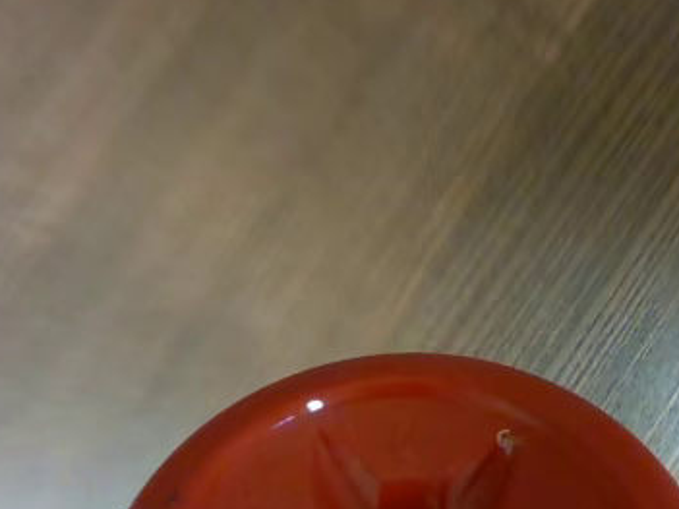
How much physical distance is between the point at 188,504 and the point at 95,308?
149 millimetres

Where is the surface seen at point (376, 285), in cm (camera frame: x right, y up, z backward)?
(1.2, -1.0, -20.0)

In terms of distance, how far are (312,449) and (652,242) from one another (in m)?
0.167

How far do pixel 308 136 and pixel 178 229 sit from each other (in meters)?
0.050

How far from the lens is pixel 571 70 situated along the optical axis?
0.667 ft

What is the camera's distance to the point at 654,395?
0.626ft

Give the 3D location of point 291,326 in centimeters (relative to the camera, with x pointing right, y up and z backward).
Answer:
(-1.5, -2.3, -20.0)

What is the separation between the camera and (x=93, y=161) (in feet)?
0.684

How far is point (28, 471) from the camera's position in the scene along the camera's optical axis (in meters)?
0.200

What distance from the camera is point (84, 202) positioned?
20.7 cm

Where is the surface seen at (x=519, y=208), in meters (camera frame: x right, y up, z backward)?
(0.059, 0.015, -0.200)

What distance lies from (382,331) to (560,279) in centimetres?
6.0

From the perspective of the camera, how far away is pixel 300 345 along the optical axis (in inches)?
7.83

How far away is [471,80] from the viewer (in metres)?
0.205

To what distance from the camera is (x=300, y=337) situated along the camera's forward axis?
7.85 inches

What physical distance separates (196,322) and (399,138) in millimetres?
87

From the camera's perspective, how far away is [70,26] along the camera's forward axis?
0.700ft

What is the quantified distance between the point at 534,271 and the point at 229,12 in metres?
0.130
